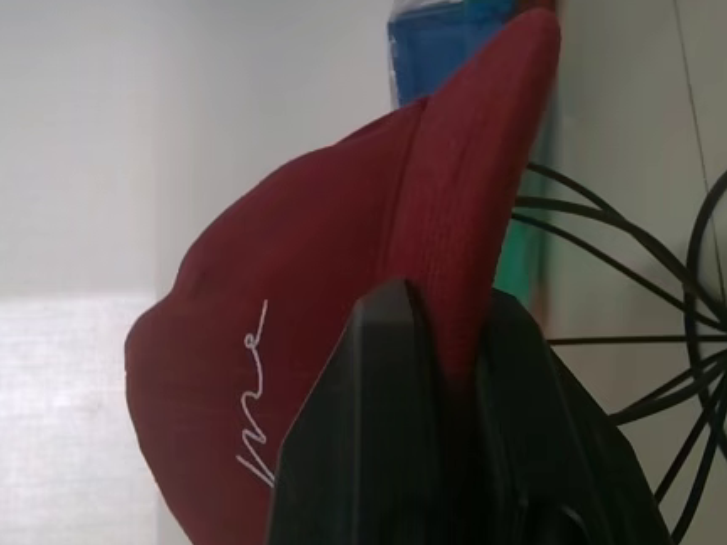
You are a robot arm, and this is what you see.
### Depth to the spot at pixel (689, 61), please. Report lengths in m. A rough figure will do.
0.28 m

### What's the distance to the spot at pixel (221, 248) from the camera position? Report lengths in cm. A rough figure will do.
20 cm

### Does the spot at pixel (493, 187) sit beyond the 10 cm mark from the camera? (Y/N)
N

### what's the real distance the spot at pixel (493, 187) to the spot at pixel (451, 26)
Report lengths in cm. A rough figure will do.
41 cm

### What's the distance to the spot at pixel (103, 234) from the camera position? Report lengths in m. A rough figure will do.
0.83 m

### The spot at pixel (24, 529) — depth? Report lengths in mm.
799 mm

